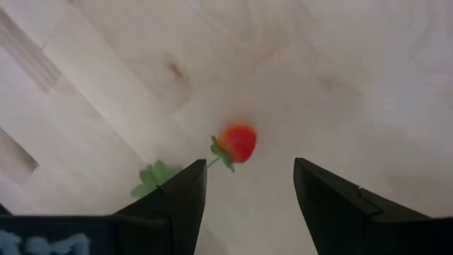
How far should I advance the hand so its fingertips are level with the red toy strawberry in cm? approx. 5.1 cm
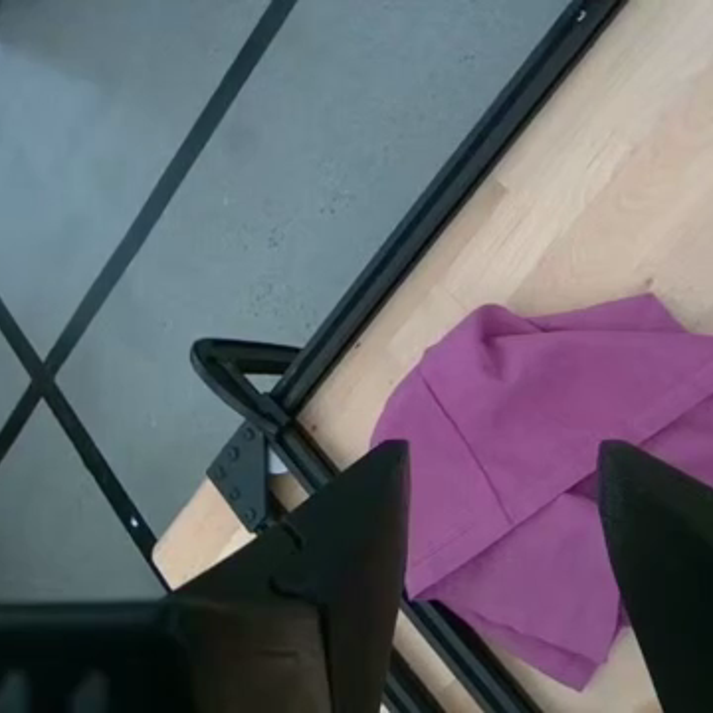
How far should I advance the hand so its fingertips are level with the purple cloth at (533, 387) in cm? approx. 24.0 cm
